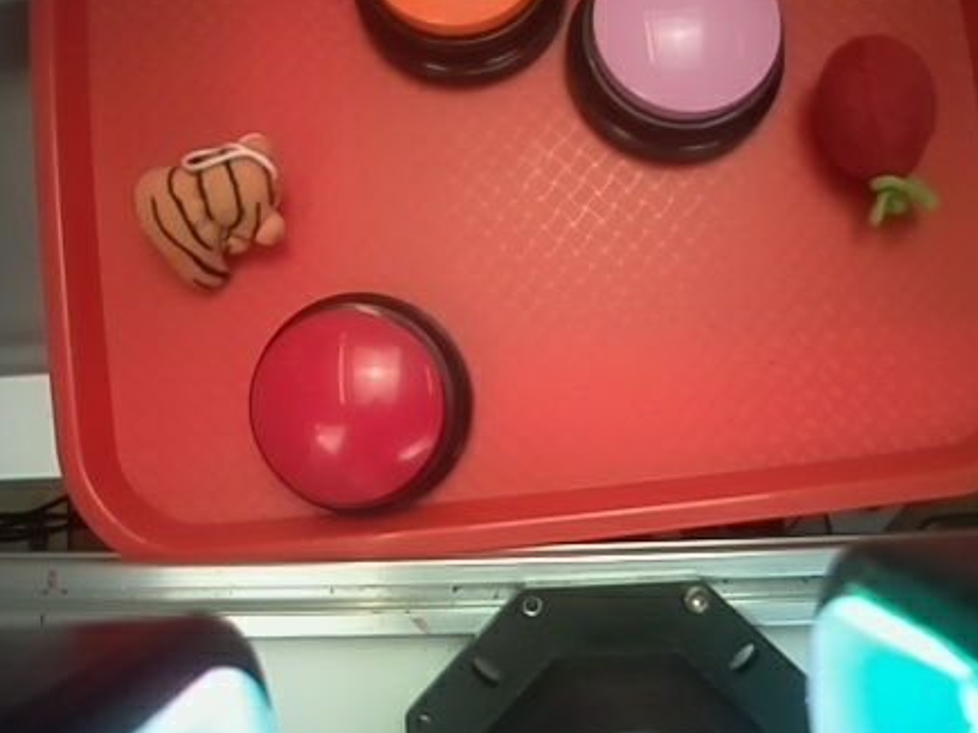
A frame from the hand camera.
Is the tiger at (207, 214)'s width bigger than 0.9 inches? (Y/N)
Y.

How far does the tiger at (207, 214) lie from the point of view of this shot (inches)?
Approximately 10.8 inches.

